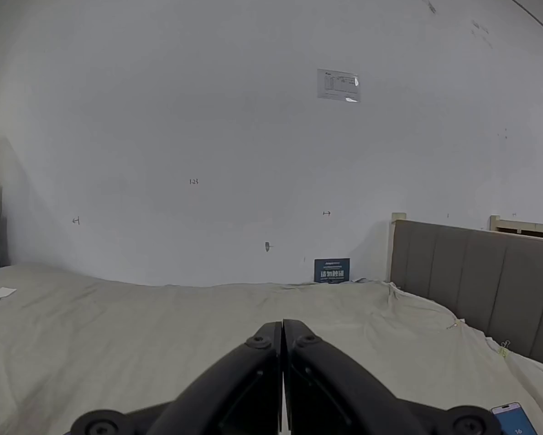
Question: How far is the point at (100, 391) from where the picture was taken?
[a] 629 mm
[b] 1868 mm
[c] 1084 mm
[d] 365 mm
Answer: d

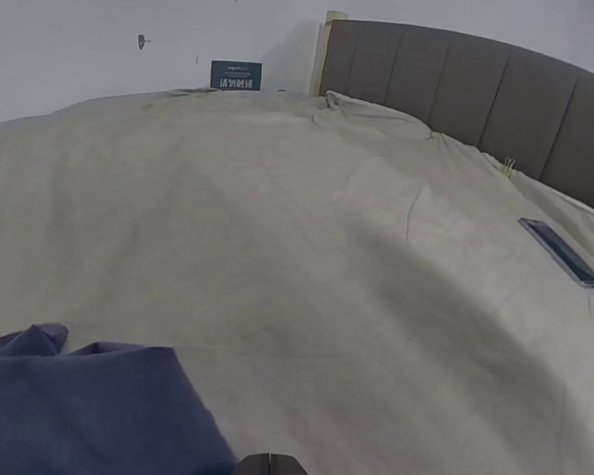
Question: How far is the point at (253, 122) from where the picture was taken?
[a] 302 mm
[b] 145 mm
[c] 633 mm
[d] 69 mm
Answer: c

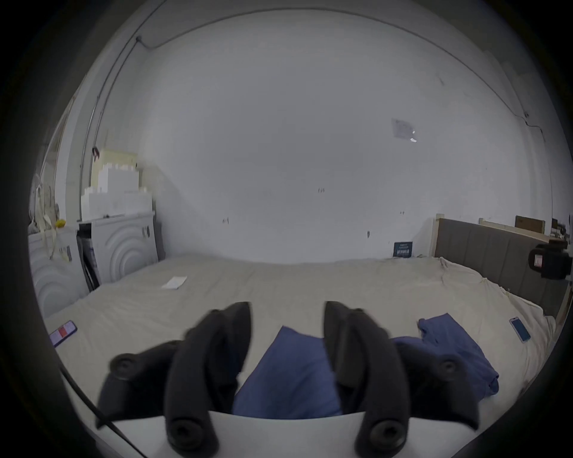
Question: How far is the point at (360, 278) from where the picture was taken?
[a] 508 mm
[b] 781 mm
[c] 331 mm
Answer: b

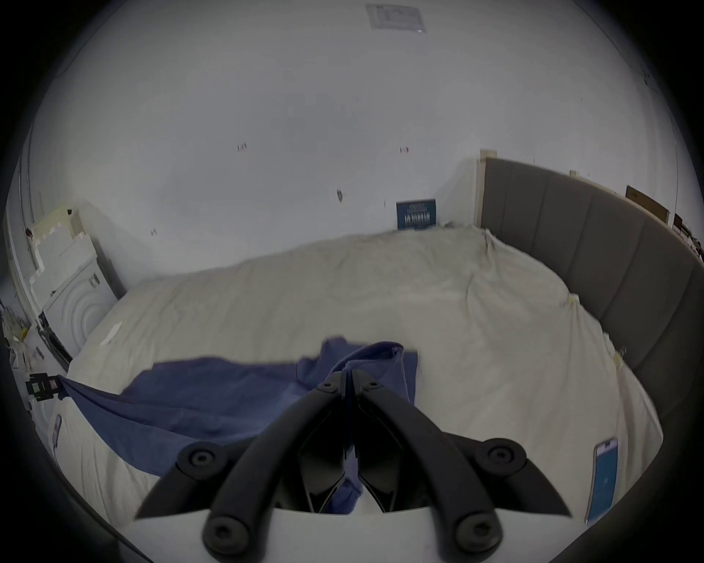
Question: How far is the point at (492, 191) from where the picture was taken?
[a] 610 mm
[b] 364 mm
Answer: a

